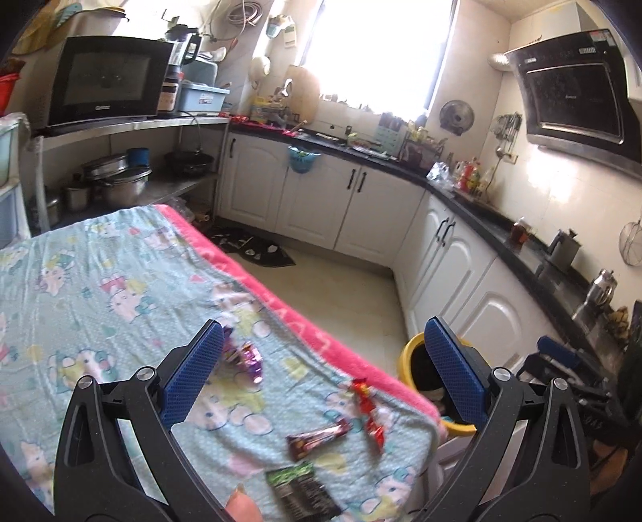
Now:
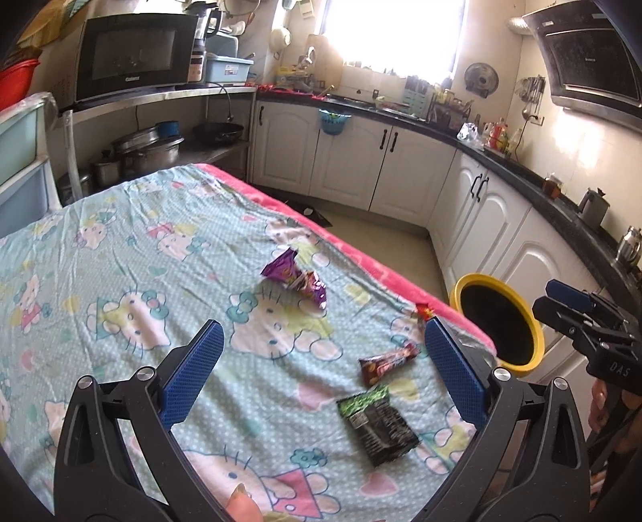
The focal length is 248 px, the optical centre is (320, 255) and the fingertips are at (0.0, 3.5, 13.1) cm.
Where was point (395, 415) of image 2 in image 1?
[319, 488]
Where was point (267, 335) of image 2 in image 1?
[204, 408]
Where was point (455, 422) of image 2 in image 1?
[384, 492]
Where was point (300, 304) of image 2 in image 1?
[236, 377]
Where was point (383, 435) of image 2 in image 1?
[305, 504]
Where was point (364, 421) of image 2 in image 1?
[288, 492]
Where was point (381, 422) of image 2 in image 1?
[304, 495]
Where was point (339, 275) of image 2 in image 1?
[278, 347]
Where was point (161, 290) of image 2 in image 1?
[112, 352]
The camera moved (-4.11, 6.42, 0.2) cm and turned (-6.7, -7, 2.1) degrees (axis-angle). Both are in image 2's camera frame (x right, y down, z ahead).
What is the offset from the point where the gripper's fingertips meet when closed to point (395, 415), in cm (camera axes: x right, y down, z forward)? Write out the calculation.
Same point in image 1: (319, 488)
Lens distortion: too large to triangulate
Estimated depth: about 18.6 cm
Right of the camera: about 6.9 cm
Down from the camera: about 14.7 cm
Offset = (right, down, depth) - fingertips = (6.9, 14.7, 18.6) - (0.0, 3.5, 13.1) = (6.9, 11.2, 5.5) cm
Would closing now pinch that exact spot? no
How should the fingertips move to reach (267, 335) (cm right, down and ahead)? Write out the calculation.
Same point in image 1: (204, 408)
Lens distortion: too large to triangulate
Estimated depth: about 25.0 cm
Right of the camera: about -5.7 cm
Down from the camera: about 8.5 cm
Offset = (right, down, depth) - fingertips = (-5.7, 8.5, 25.0) - (0.0, 3.5, 13.1) = (-5.7, 5.0, 11.9) cm
Would closing now pinch that exact spot? no
